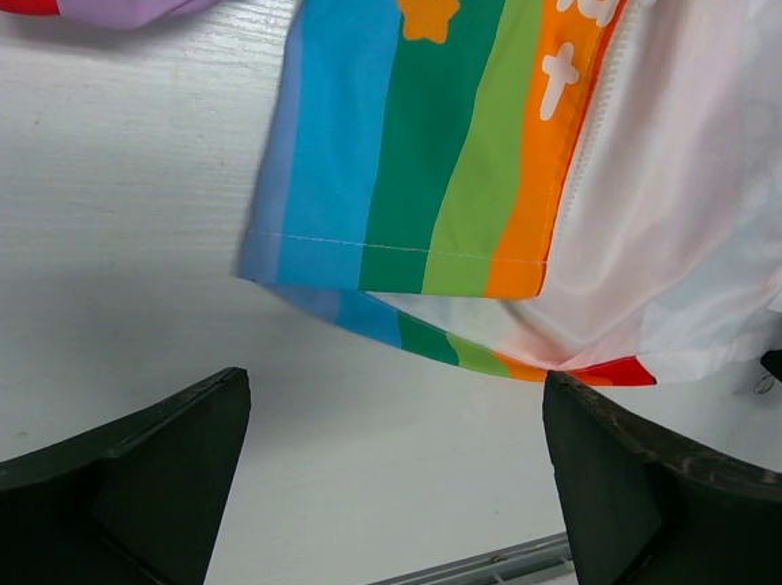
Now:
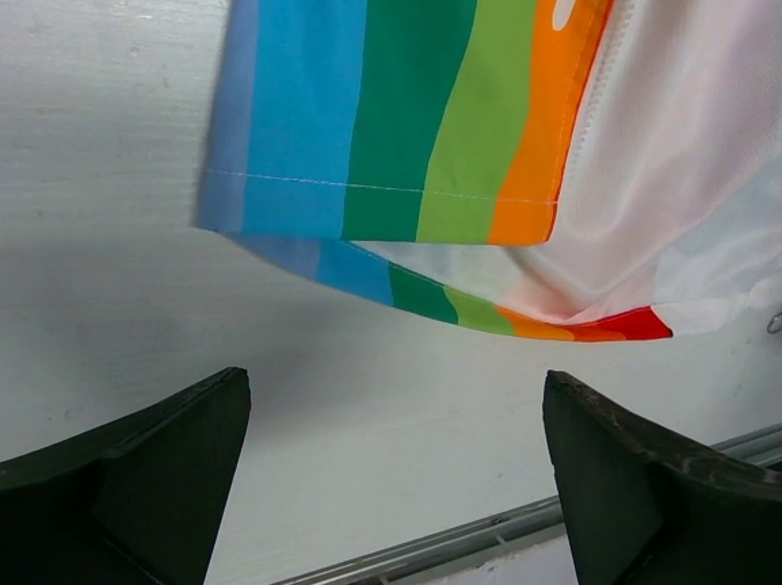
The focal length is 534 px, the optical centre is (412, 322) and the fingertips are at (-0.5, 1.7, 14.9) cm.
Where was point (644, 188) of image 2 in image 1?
[626, 251]
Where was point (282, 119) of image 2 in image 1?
[313, 192]
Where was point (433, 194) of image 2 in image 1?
[437, 253]
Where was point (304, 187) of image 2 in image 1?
[328, 246]
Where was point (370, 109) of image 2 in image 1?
[385, 184]
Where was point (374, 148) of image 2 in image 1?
[388, 215]
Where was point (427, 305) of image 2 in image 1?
[431, 348]
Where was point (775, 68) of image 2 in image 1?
[737, 152]
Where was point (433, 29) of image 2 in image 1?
[439, 121]
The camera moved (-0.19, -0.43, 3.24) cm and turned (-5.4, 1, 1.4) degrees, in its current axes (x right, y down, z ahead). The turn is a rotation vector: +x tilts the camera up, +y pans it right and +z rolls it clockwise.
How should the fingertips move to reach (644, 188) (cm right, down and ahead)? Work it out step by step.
Match in image 1: (626, 251)
Lens distortion: small
Corrected for the turn = (626, 251) rotated by (5.4, -1, -1.4) degrees = (616, 194)
Disparity in x = 616 - 644 = -28 px
Pixels from centre = 616 - 412 = 204 px
Depth = (focal length · move right - pixels from centre · move ahead) / disparity = (534 · (-0.19) - 204 · 3.24) / (-28) = (-101.46 - 660.96) / (-28) = -762.42 / (-28) = 27.2 cm
Right of the camera = (x - centre x) · depth / focal length = (644 - 412) · 27.2 / 534 = 11.8 cm
Down from the camera = (y - centre y) · depth / focal length = (188 - 322) · 27.2 / 534 = -6.8 cm
From the fingertips = (right, down, depth) - fingertips = (11.8, -6.8, 27.2) - (-0.5, 1.7, 14.9) = (12.3, -8.5, 12.3) cm
Between the fingers? no
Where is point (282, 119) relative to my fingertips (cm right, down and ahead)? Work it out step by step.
Match in image 1: (313, 192)
Lens distortion: small
Corrected for the turn = (313, 192) rotated by (5.4, -1, -1.4) degrees = (297, 139)
Disparity in y = 139 - 119 = 20 px
Pixels from centre = 139 - 322 = -183 px
Depth = (focal length · move down - pixels from centre · move ahead) / disparity = (534 · (-0.43) - (-183) · 3.24) / 20 = (-229.62 - (-592.92)) / 20 = 363.3 / 20 = 18.2 cm
Right of the camera = (x - centre x) · depth / focal length = (282 - 412) · 18.2 / 534 = -4.4 cm
Down from the camera = (y - centre y) · depth / focal length = (119 - 322) · 18.2 / 534 = -6.9 cm
From the fingertips = (right, down, depth) - fingertips = (-4.4, -6.9, 18.2) - (-0.5, 1.7, 14.9) = (-3.9, -8.6, 3.3) cm
Between the fingers? no
